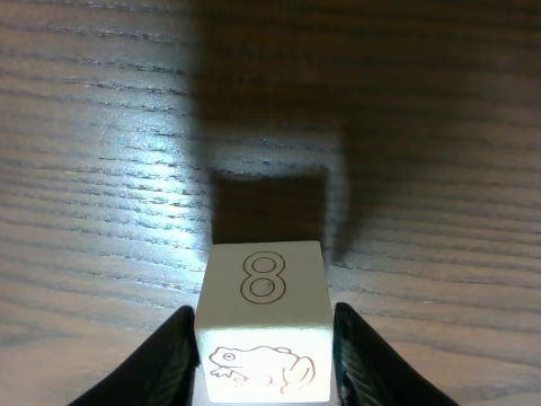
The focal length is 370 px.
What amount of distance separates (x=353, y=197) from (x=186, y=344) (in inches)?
2.13

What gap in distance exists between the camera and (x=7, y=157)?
0.089 metres

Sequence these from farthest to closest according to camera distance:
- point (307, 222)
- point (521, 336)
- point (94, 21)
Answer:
point (521, 336), point (307, 222), point (94, 21)

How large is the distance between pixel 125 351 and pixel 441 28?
0.133 m

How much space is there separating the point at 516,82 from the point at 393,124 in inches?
1.05

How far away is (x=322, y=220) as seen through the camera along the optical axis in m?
0.099

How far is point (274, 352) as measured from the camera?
81 millimetres

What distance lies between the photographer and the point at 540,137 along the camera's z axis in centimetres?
8.7

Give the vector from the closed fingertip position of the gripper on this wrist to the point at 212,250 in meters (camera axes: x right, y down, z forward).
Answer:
(-0.013, -0.021, 0.005)

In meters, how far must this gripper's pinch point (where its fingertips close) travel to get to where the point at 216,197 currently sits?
0.037

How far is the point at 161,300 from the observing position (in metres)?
0.114

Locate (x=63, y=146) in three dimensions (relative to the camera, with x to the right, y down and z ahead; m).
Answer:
(-0.051, -0.014, 0.088)

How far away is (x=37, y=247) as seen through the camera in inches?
4.08

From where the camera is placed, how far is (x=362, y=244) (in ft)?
0.336

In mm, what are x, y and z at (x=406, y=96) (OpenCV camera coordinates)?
(30, -24, 82)

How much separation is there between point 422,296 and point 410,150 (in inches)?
1.91

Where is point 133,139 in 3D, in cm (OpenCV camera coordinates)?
(-3.3, -1.5, 8.7)

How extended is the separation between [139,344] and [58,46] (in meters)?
0.096

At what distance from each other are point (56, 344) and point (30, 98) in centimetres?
8.8

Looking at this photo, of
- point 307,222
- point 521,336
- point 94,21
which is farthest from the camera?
point 521,336

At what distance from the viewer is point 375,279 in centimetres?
10.9

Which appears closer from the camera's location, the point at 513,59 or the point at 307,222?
the point at 513,59

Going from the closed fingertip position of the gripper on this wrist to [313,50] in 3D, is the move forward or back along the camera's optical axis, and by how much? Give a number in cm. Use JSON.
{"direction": "back", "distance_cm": 1.8}

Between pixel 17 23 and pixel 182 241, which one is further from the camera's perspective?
pixel 182 241

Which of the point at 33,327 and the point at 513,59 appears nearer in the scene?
the point at 513,59

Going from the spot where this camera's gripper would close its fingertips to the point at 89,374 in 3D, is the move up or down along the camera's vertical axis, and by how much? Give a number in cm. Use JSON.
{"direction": "down", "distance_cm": 3.0}

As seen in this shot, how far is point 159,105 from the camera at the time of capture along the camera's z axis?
83 mm
